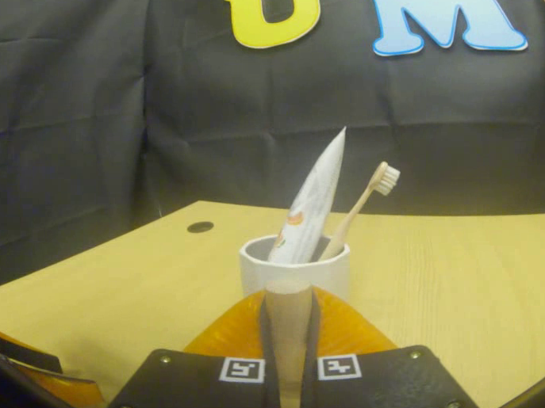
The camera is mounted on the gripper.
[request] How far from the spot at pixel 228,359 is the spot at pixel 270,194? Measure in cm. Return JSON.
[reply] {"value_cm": 61.0}
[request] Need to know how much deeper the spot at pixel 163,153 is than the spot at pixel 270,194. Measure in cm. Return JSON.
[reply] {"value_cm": 20.1}
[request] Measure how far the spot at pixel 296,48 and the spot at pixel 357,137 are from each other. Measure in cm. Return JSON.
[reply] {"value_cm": 29.4}
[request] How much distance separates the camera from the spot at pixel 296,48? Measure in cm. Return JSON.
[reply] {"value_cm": 50.9}
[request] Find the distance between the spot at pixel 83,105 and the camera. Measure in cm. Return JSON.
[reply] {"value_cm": 68.3}
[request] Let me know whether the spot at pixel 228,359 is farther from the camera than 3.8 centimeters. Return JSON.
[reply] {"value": true}
